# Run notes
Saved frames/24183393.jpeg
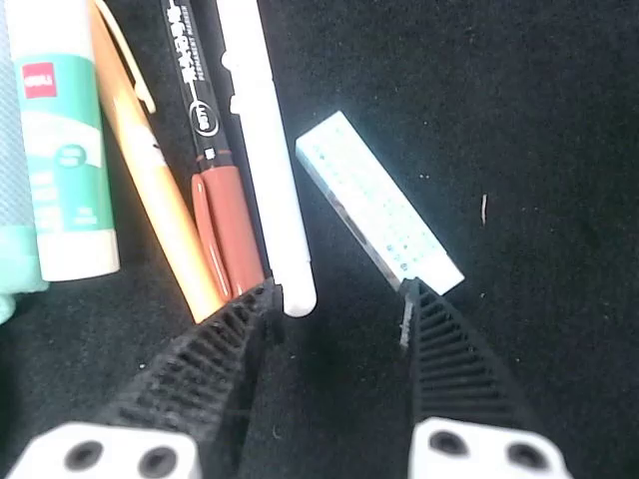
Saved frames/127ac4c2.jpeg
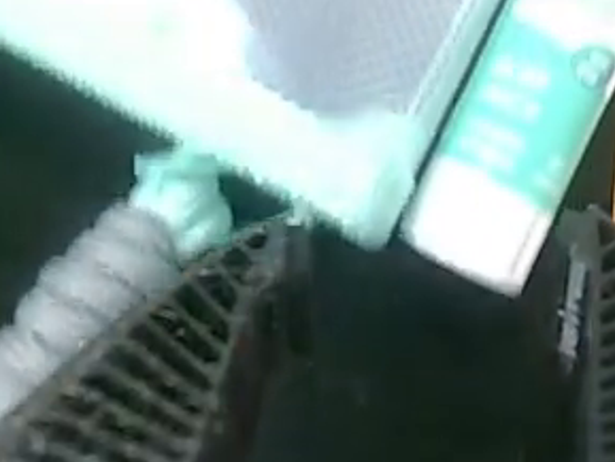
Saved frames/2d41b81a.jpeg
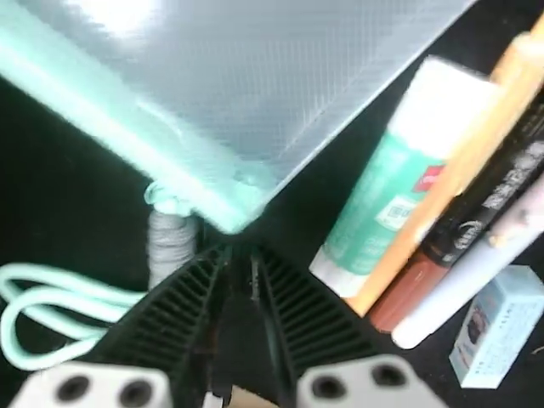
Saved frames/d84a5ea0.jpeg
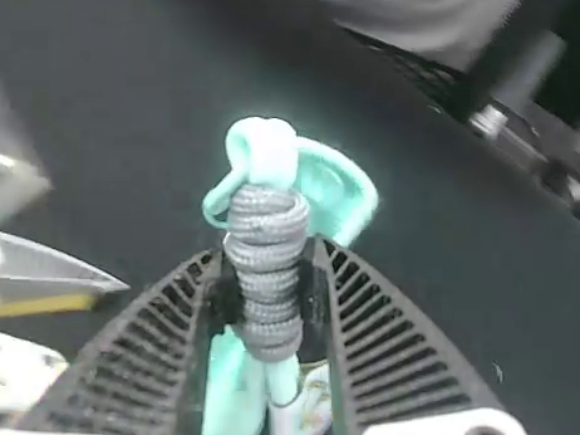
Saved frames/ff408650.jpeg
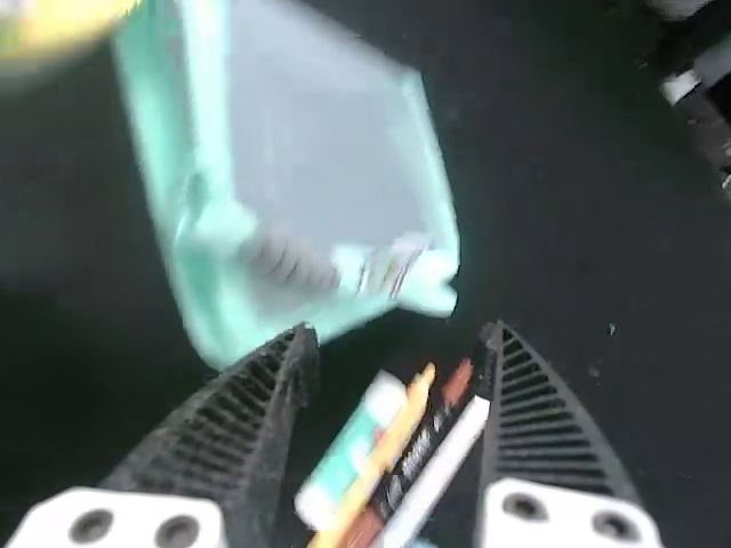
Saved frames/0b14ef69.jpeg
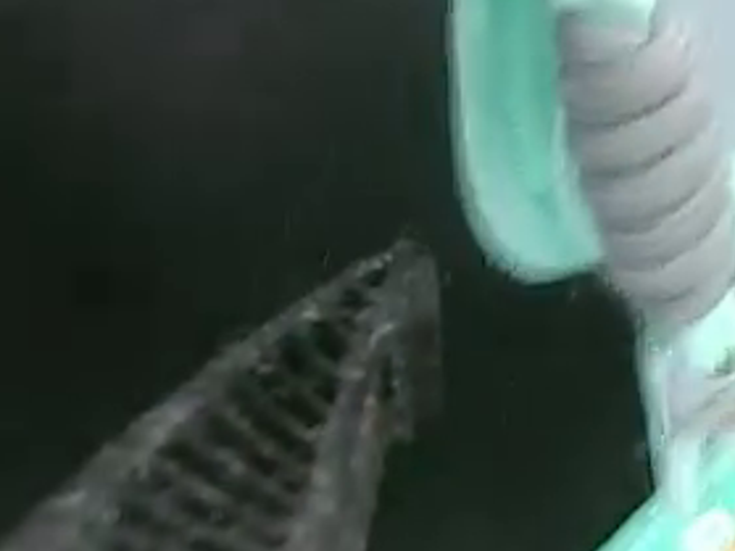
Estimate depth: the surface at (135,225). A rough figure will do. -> 25 cm
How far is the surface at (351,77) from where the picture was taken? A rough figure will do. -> 25 cm
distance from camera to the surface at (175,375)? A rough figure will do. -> 25 cm
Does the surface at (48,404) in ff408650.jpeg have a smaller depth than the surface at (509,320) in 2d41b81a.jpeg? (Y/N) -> N
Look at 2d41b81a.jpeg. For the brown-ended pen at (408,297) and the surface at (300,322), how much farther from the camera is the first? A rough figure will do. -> 4 cm
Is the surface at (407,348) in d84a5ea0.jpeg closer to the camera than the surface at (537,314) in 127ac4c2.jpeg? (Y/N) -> Y
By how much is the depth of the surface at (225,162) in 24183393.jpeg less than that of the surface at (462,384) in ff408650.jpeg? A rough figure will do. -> 16 cm
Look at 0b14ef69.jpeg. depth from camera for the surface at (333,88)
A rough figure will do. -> 25 cm
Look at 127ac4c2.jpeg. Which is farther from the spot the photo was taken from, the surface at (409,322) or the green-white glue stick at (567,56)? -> The surface at (409,322)
